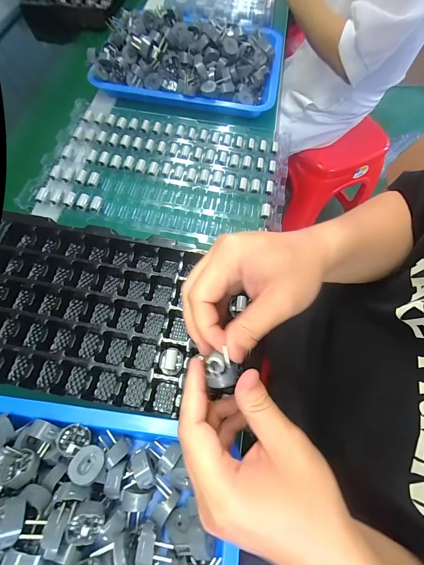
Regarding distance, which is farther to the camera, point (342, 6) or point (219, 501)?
point (342, 6)

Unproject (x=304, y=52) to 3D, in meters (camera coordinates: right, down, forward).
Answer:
(0.241, -0.599, 0.684)

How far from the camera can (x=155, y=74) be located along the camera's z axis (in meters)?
0.441

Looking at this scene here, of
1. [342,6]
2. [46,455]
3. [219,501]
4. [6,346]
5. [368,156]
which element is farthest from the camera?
[368,156]

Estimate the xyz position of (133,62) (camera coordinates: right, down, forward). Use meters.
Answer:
(-0.133, -0.372, 0.445)

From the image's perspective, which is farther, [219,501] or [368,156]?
[368,156]

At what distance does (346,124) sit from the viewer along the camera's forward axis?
0.716 m

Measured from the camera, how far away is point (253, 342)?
19.5 cm

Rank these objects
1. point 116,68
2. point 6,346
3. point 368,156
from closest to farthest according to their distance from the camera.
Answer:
point 6,346
point 116,68
point 368,156

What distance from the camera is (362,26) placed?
470mm

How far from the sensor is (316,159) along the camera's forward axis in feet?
2.611

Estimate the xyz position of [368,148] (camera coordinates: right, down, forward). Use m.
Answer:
(0.482, -0.413, 0.806)

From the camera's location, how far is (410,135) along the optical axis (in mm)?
1052

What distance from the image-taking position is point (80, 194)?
0.374 m

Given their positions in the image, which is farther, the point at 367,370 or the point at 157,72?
the point at 157,72

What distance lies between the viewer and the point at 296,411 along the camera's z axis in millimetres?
289

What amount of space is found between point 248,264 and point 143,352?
18.6 centimetres

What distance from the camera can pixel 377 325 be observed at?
0.278 m

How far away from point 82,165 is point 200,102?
0.739 feet

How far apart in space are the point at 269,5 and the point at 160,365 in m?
0.752

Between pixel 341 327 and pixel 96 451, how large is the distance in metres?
0.277

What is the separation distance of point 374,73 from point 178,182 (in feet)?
1.676

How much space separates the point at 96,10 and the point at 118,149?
43.6 cm
